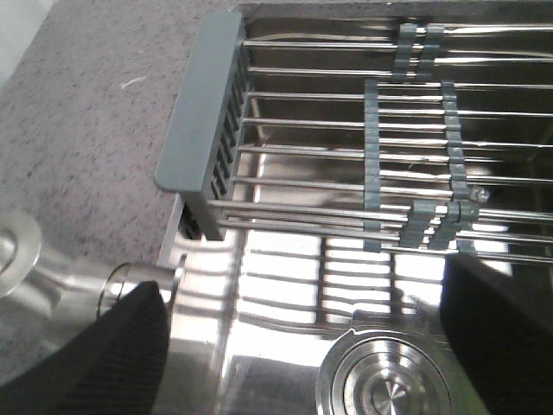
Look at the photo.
Do you need to move left to be aligned with the round drain at pixel column 378, row 375?
=> No.
